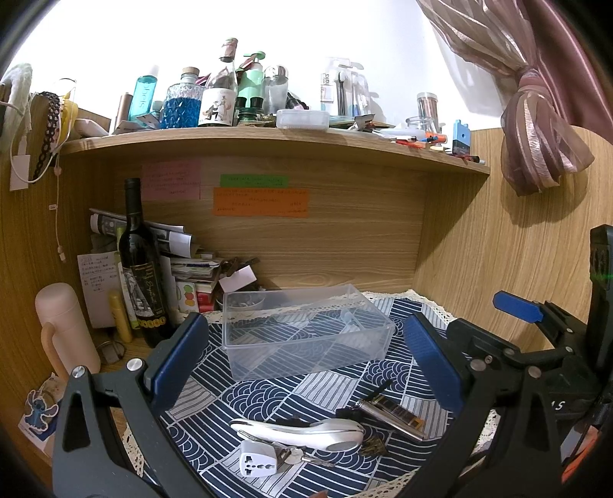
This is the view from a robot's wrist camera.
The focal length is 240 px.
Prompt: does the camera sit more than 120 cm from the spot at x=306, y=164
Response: no

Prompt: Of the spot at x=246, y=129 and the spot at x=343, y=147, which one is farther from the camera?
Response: the spot at x=343, y=147

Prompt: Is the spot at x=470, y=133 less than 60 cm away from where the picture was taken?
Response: yes

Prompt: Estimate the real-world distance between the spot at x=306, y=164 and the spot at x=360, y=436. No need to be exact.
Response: 49 cm

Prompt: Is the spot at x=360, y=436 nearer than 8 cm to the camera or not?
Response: no

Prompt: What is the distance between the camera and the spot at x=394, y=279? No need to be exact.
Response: 61 cm

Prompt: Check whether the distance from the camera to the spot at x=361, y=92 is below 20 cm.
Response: no

